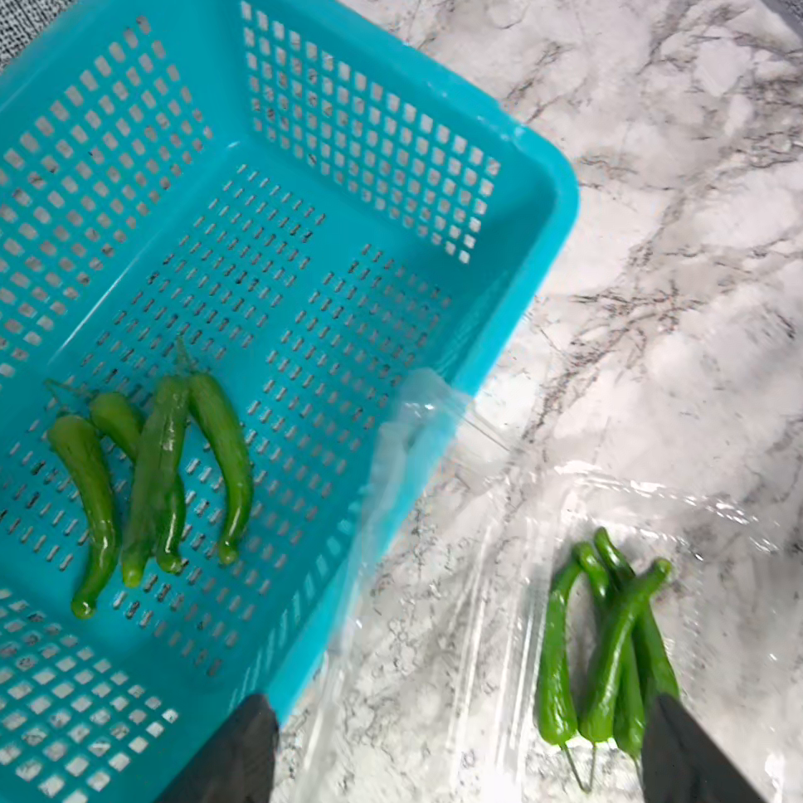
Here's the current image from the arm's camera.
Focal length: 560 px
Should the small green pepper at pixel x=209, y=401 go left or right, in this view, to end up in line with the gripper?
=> Right
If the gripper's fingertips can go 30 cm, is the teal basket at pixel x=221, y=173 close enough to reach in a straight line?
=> No
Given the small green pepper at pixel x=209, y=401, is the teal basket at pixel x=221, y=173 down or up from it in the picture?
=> Up
